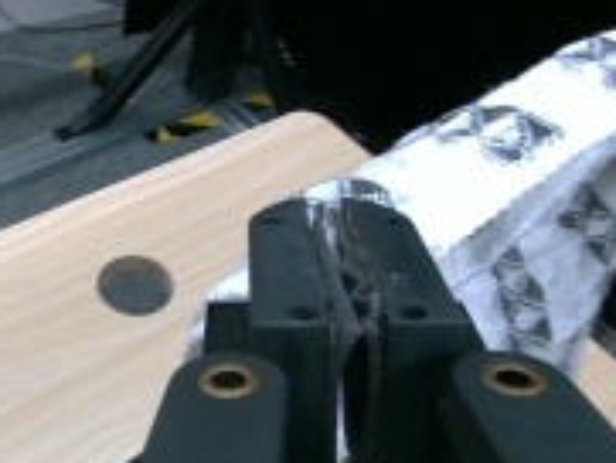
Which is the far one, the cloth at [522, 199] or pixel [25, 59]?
Pixel [25, 59].
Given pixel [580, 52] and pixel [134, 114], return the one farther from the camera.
Pixel [134, 114].
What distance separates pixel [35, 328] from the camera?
17 in.
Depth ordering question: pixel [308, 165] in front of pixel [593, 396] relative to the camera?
Nope.
